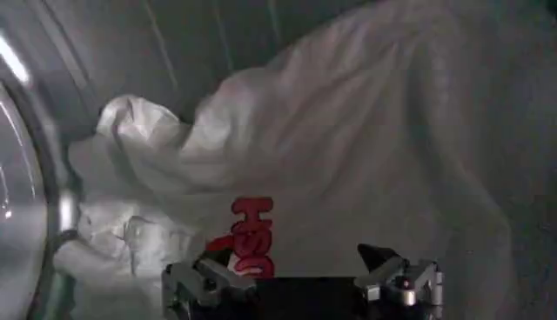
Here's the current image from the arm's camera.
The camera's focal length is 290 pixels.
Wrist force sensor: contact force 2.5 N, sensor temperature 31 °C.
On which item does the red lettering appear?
The red lettering is on the white fabric.
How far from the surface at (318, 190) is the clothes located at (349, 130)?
Estimated: 2.3 inches.
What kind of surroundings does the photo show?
The photo shows the dim interior of a grey, curved enclosure that resembles a washing machine or dryer drum.
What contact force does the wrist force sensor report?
2.5 N
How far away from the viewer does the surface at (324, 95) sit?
It's 9.8 inches away.
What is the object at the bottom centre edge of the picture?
It is a dark robotic gripper with two jaws.
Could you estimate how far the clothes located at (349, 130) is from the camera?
9.9 inches or so.
